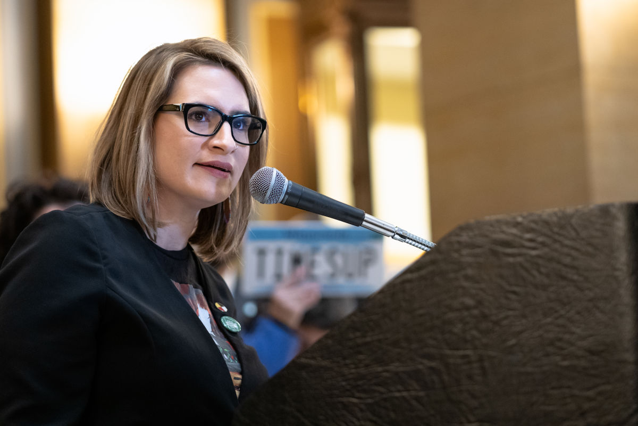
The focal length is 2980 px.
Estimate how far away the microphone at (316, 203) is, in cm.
390.3
